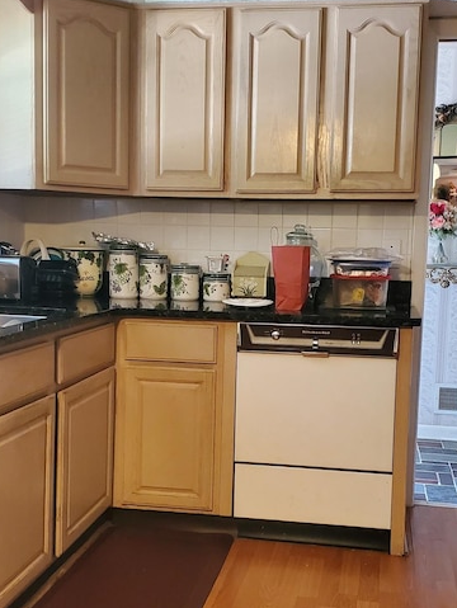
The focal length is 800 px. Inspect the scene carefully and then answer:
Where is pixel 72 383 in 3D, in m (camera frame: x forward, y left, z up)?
(2.66, 0.52, -0.27)

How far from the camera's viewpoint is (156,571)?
2.70 meters

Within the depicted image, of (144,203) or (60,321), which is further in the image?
(144,203)

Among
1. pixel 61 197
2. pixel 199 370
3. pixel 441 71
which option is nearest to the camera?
pixel 199 370

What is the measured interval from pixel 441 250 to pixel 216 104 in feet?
6.58

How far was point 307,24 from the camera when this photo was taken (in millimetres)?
3171

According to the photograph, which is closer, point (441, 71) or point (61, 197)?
point (61, 197)

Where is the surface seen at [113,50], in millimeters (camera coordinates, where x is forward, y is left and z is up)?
(3300, 462, 1019)

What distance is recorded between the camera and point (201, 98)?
3282 mm

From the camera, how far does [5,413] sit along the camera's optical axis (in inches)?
85.9

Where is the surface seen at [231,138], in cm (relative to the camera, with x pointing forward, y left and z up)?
(327, -1, 66)

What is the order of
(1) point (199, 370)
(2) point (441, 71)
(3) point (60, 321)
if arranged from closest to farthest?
(3) point (60, 321) → (1) point (199, 370) → (2) point (441, 71)

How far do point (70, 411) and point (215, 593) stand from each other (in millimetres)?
763

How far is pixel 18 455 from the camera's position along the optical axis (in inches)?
88.9

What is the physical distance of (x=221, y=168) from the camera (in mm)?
3286

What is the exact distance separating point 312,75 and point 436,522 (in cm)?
190

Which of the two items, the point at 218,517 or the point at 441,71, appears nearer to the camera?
the point at 218,517

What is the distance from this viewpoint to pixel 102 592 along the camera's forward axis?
2527 millimetres

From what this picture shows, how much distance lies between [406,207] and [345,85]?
605 millimetres

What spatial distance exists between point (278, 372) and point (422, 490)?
1.25m

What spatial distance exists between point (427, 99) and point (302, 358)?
1.25 metres

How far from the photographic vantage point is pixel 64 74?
3.16 meters

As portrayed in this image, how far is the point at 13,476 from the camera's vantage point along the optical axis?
2.23 m
